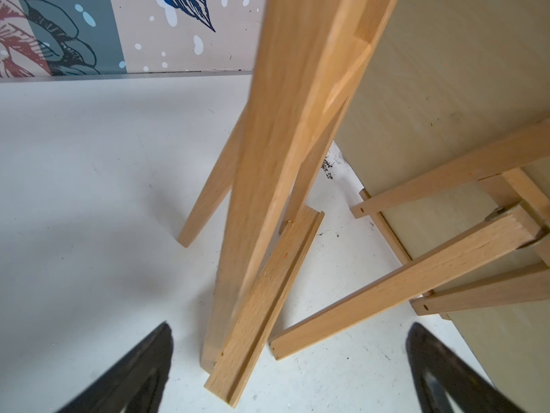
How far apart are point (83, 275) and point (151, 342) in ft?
0.625

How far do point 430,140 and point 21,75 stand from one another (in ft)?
1.586

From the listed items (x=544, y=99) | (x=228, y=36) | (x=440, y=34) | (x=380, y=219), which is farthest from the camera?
(x=228, y=36)

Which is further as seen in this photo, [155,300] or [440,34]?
[155,300]

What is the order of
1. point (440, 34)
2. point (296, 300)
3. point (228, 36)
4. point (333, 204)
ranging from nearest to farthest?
point (440, 34) < point (296, 300) < point (333, 204) < point (228, 36)

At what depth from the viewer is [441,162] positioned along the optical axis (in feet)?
0.622

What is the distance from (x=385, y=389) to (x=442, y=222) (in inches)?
7.53

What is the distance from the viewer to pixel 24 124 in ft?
0.872

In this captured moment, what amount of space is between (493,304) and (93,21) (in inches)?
20.80

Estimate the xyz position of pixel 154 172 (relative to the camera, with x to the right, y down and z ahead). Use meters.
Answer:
(-0.145, -0.039, 0.290)

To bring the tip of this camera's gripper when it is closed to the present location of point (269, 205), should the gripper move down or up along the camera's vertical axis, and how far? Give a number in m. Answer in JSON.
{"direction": "up", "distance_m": 0.049}

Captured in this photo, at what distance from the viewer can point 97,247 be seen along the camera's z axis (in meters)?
0.236

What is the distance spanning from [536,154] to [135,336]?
311mm

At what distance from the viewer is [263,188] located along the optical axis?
0.071m

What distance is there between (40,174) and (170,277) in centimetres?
16.3

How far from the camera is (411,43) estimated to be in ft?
0.556

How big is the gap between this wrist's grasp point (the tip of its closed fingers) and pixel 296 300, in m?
0.191

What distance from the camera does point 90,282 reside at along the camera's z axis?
22.2cm

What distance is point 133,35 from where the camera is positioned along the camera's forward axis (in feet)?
1.120

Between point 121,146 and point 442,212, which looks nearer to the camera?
point 442,212

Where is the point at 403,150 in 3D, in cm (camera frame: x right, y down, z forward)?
(12.9, -5.3, 22.4)

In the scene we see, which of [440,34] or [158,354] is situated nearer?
[158,354]

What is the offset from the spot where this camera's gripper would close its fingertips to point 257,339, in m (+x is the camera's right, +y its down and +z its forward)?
(-0.019, 0.048, 0.088)

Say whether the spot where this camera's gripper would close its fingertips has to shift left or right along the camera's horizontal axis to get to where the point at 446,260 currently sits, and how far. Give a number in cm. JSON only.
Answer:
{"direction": "right", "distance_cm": 10.9}

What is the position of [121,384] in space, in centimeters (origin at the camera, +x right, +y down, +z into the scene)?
(-4.4, 4.8, 7.0)

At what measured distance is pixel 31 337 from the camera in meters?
0.194

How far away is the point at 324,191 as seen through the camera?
37.2cm
